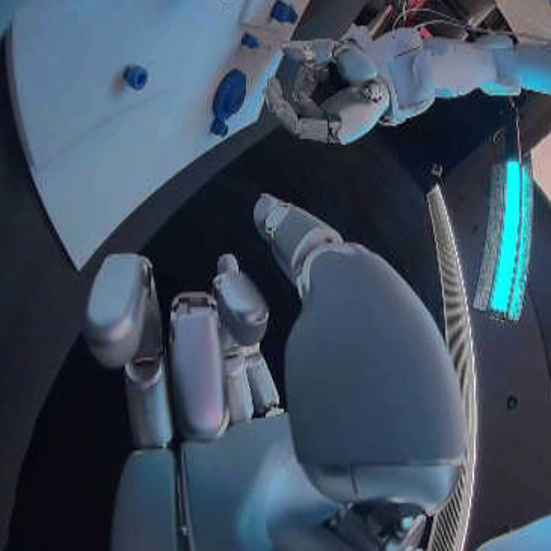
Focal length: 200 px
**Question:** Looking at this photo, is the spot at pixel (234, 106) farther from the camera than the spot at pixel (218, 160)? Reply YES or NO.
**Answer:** NO

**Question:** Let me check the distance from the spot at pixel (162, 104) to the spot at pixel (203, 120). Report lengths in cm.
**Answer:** 8.9 cm

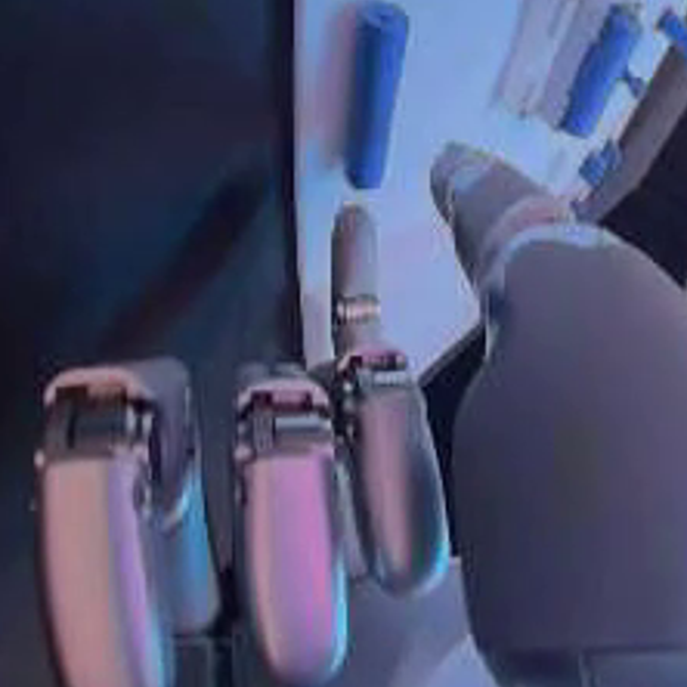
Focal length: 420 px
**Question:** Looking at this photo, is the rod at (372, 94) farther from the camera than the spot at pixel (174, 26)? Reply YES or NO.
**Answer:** YES

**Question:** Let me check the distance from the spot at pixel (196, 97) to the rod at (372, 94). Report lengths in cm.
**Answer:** 4.8 cm

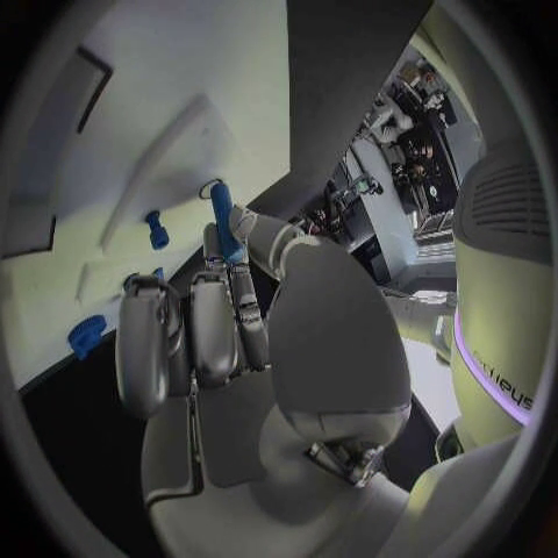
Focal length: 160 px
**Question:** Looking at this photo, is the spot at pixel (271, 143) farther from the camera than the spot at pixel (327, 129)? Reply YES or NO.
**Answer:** NO

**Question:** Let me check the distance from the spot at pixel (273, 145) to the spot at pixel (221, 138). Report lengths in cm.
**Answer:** 6.4 cm

